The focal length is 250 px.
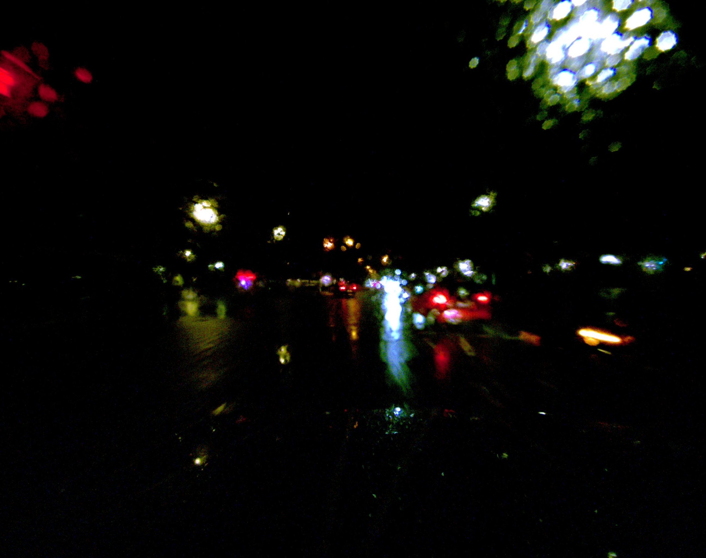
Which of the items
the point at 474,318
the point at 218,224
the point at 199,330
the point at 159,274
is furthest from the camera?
the point at 218,224

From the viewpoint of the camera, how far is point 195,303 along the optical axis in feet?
70.9

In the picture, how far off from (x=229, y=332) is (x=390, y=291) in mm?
20724

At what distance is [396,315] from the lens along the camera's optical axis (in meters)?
11.2

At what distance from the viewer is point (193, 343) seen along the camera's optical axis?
22.6 ft

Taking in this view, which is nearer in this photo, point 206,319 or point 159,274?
point 159,274

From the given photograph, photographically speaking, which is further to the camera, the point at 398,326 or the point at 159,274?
the point at 159,274

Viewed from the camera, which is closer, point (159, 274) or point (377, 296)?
point (159, 274)

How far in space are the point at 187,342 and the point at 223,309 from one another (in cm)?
1068

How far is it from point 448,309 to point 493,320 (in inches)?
51.7

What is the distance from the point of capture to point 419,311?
29.1 feet

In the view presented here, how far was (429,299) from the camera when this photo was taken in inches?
316

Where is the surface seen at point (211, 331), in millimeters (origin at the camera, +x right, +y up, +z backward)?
(-4896, -1702, -8510)

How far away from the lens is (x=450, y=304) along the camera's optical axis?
706 cm

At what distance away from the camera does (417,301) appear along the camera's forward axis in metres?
9.09

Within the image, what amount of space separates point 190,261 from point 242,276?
15144 millimetres

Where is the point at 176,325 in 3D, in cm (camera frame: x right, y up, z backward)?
(-702, -170, -975)

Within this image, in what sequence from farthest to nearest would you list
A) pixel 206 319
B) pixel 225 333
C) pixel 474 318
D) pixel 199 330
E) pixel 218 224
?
pixel 218 224
pixel 206 319
pixel 199 330
pixel 225 333
pixel 474 318

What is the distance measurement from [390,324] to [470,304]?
2846mm

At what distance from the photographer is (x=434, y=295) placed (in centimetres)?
760

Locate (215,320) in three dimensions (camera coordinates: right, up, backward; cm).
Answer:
(-643, -179, -1150)

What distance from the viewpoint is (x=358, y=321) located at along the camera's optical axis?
988 cm

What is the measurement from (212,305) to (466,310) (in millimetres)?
18579
